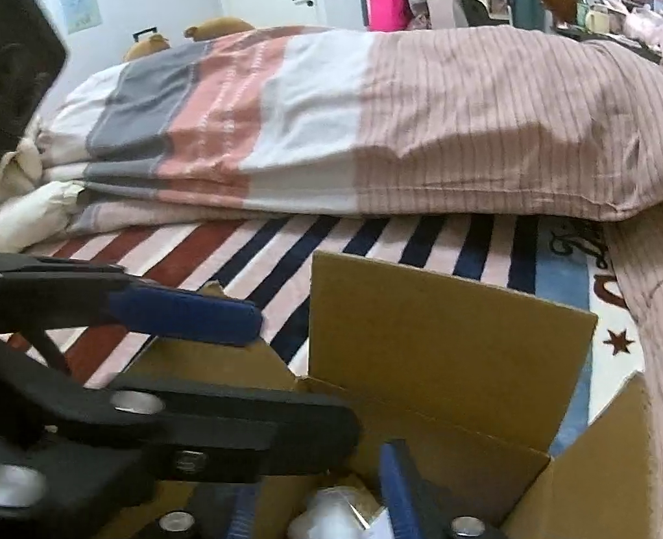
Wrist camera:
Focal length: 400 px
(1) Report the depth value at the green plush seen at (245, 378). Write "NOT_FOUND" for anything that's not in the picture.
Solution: NOT_FOUND
(2) Measure the point at (178, 261) to the point at (403, 319), straight line.
Solution: 430mm or so.
(3) the depth at the open cardboard box seen at (447, 347)? Write "NOT_FOUND" for anything that's not in the picture.
Solution: Its depth is about 165mm.
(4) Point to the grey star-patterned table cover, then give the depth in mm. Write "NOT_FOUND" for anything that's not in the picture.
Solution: NOT_FOUND
(5) Measured from the camera, is the point at (484, 279) farther than the point at (166, 332)?
Solution: Yes
